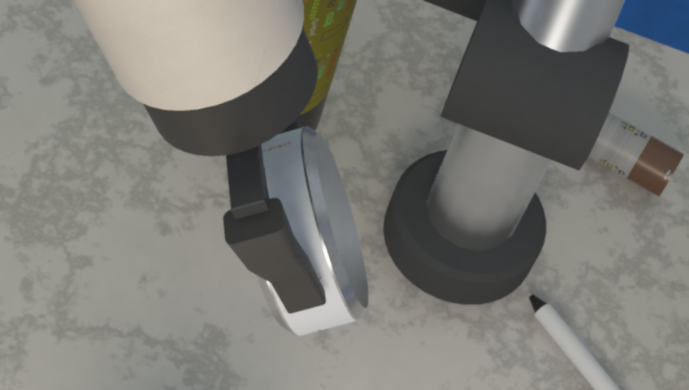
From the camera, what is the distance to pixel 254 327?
951 mm

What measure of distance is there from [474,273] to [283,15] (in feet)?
1.408

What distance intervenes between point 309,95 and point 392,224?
0.394 meters

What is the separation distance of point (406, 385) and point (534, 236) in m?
0.124

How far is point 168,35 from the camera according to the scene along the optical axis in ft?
1.752

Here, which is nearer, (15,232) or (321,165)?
(321,165)

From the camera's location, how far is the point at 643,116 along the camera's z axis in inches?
43.45

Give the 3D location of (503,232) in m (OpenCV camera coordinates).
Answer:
(0.096, 0.023, 0.961)

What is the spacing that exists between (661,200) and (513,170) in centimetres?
20.3

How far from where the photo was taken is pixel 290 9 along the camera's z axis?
563 mm

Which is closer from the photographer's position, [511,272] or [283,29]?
[283,29]

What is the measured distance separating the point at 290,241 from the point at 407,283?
418 mm

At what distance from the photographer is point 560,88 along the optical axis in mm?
841

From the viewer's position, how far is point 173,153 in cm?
100.9

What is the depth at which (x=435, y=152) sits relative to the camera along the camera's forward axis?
39.79 inches

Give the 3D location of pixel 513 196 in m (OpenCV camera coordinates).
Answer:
(0.098, 0.001, 0.924)

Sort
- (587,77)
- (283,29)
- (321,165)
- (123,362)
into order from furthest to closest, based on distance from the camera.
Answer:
1. (123,362)
2. (587,77)
3. (321,165)
4. (283,29)

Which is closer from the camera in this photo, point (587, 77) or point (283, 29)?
point (283, 29)

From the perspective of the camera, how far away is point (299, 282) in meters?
0.616

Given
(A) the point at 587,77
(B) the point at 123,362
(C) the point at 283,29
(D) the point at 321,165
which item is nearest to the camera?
(C) the point at 283,29

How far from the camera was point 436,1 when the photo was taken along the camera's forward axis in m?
0.947

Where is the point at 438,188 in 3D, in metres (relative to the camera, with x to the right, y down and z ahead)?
(0.057, -0.004, 0.958)

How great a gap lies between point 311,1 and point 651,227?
30.0 cm
